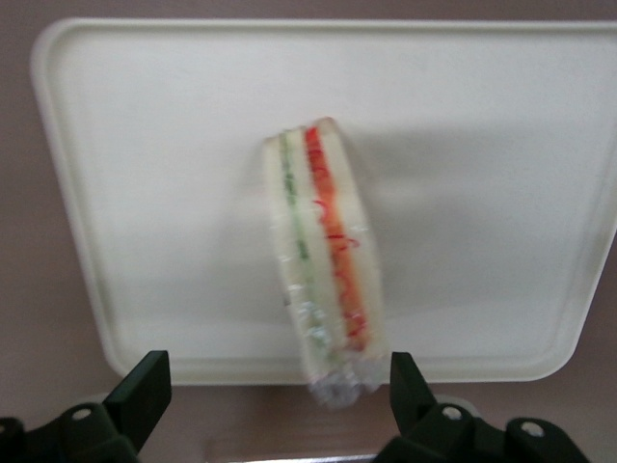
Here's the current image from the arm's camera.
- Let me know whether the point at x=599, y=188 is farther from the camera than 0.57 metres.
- No
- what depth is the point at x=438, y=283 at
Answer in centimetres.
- Around 29.0 centimetres
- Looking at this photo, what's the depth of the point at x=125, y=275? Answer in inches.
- Around 11.1 inches
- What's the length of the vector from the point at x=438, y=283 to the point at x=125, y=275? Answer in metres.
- Around 0.239 metres
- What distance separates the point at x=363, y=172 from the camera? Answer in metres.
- Around 0.256 metres
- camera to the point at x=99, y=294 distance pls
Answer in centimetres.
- Around 28.8 centimetres
